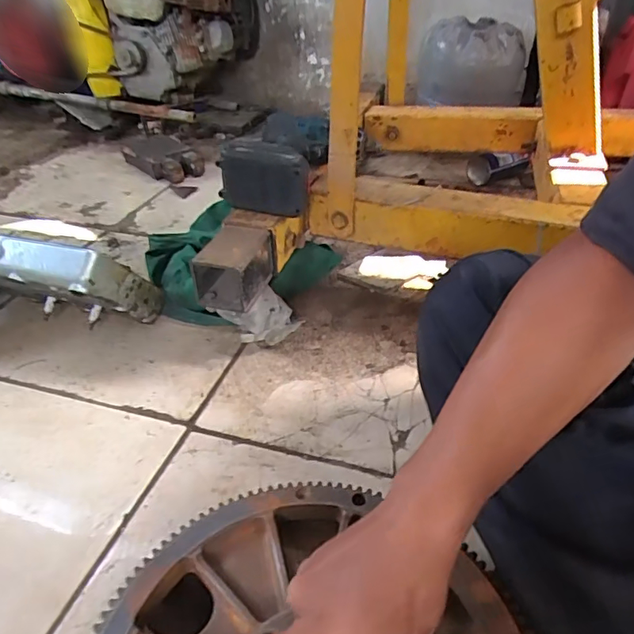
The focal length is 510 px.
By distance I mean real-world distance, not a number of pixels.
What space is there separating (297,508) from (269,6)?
1276mm

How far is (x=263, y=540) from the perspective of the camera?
16.90 inches

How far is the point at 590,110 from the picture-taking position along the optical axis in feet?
2.40

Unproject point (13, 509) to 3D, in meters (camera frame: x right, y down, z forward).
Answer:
(-0.298, 0.189, 0.496)

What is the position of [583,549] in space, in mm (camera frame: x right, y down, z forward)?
(174, 152, 330)

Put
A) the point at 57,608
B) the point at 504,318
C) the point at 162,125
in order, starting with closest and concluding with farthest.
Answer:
the point at 504,318 → the point at 57,608 → the point at 162,125

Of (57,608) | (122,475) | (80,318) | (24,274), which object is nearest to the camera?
(57,608)

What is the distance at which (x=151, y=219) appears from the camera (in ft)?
3.36

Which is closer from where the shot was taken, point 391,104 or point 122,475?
point 122,475

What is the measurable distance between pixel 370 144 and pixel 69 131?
1.02 meters

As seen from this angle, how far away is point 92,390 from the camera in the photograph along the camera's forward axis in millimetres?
632

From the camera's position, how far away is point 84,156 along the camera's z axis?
128.5cm

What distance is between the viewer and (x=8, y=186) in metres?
1.14

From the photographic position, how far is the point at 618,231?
32.0 cm

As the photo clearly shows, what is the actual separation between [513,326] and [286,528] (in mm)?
276

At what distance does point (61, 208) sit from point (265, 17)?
718 mm

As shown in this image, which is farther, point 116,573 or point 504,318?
point 116,573

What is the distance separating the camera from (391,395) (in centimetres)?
62.5

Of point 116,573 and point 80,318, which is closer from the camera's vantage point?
point 116,573

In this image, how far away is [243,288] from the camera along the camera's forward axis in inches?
22.75

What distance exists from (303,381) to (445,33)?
0.86 metres

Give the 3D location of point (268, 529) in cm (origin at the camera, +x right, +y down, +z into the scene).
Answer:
(-4.1, 18.0, 42.9)

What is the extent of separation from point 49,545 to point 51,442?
0.13 metres
